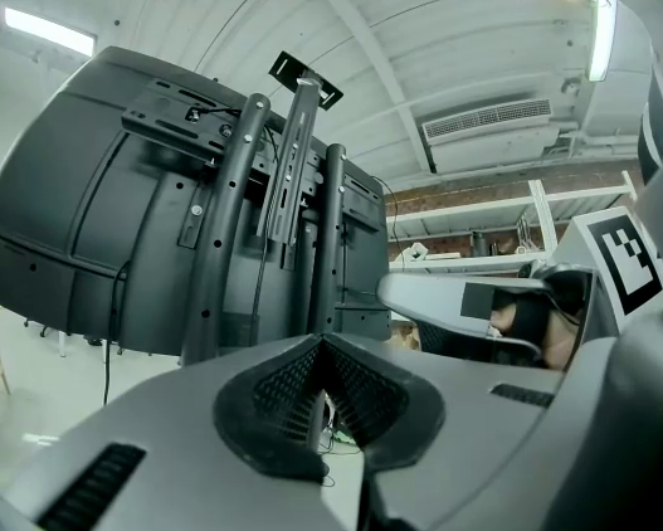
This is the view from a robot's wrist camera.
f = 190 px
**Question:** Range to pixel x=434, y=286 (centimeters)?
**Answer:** approx. 10.1 cm

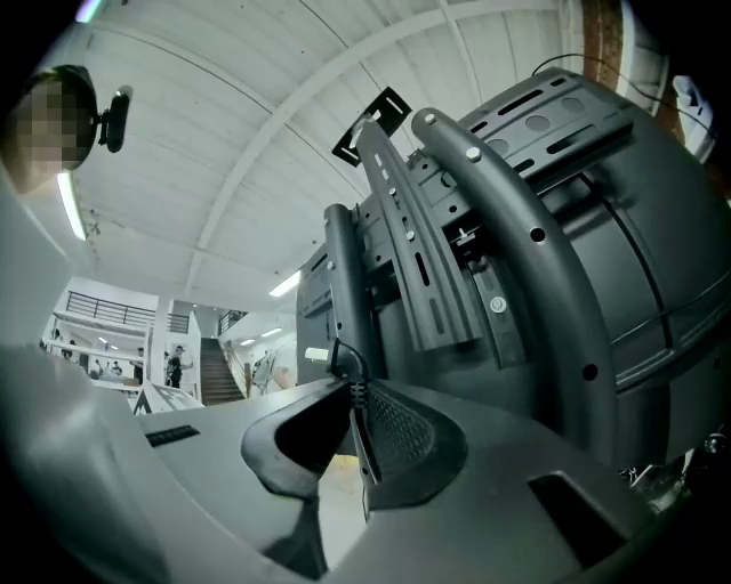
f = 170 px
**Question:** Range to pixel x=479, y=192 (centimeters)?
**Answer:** approx. 12.4 cm

